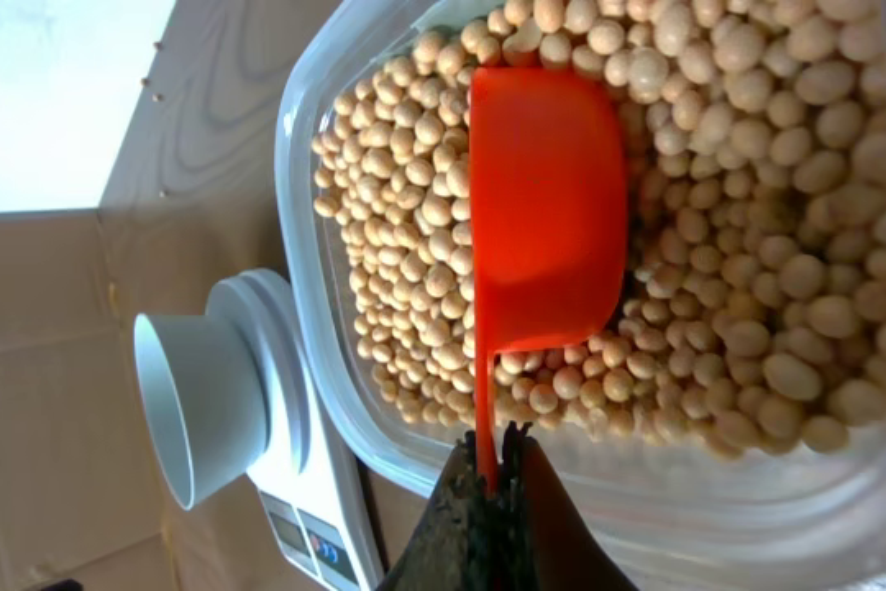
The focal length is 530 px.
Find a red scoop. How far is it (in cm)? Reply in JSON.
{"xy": [547, 164], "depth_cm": 9.5}
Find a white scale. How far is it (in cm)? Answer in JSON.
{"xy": [302, 475], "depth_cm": 33.3}
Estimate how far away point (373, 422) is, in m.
0.154
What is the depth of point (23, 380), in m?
0.867
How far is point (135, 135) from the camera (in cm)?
62.2
